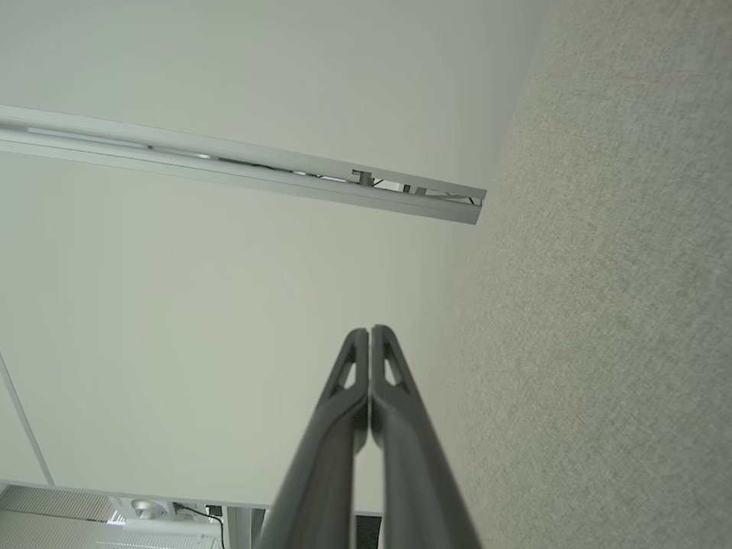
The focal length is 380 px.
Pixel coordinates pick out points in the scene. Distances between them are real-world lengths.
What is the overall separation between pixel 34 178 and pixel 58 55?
0.21 m

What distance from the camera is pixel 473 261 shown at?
0.38 metres

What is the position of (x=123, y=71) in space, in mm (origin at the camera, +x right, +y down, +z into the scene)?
(-381, -318, 606)

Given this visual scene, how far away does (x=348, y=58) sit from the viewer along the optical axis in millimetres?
609

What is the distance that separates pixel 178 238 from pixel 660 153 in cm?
72.9

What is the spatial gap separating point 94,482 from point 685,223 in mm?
1322

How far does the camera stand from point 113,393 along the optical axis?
33.69 inches

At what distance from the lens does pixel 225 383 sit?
851mm

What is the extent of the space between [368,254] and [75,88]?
55.0 centimetres

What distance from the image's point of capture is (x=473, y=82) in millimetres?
626

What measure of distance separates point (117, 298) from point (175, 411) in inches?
12.09

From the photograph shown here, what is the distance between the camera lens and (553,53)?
0.976 feet

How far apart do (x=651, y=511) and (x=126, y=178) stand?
31.29 inches

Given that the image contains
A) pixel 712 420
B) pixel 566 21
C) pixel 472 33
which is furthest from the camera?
pixel 472 33

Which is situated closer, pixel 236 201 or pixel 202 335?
pixel 236 201

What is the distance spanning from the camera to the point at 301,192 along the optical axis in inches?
27.13

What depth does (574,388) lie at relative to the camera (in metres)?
0.19

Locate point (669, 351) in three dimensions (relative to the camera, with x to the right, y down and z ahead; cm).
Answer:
(12.1, 3.0, 14.6)

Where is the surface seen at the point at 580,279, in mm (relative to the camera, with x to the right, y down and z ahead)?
(117, 3, 205)

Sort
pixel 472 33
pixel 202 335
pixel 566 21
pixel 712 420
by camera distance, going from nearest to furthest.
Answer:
pixel 712 420 → pixel 566 21 → pixel 472 33 → pixel 202 335

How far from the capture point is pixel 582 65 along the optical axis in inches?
9.83

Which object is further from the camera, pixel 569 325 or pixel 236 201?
pixel 236 201

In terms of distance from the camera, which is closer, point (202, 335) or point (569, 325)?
point (569, 325)
